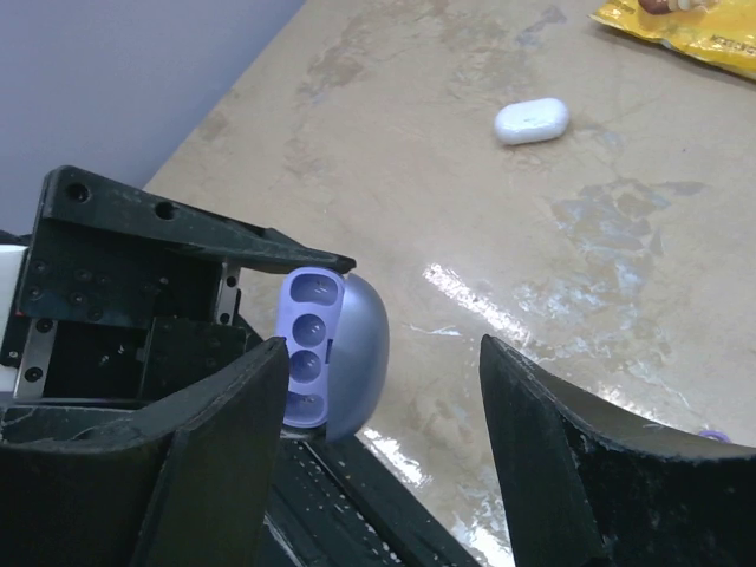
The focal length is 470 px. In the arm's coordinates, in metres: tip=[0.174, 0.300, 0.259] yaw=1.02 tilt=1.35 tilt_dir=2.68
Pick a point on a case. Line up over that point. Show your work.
Case: pixel (343, 349)
Spot straight below the gripper: (506, 444)
Gap right in the image ~ -0.021 m
Gap up in the image ~ 0.006 m
Image right, in the arm's axes = (cos(yaw), sin(yaw)) = (cos(1.02), sin(1.02)) = (0.523, 0.852)
Image up, in the arm's axes = (-sin(yaw), cos(yaw)) = (-0.852, 0.523)
Move = gap right * image right + gap up * image up = -0.021 * (0.523, 0.852) + 0.006 * (-0.852, 0.523) = (-0.016, -0.015) m
New position = tip + move = (0.174, 0.300) + (-0.016, -0.015) = (0.158, 0.285) m
Length of the move = sqrt((-0.016)**2 + (-0.015)**2) = 0.022 m
Lined up before moving (within 0.02 m)? 0.022 >= 0.02, so no
